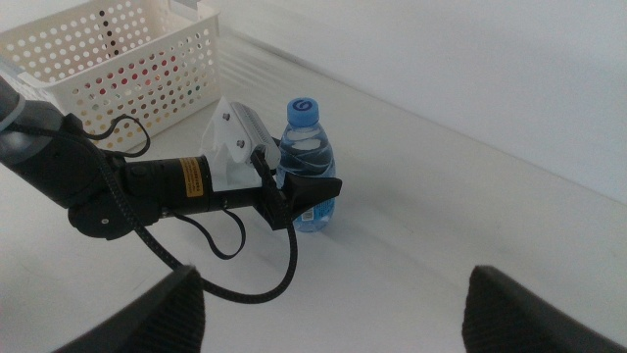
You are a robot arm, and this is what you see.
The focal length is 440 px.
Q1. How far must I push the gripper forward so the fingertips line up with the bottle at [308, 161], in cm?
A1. 31.1 centimetres

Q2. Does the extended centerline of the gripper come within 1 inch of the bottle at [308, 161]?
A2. No

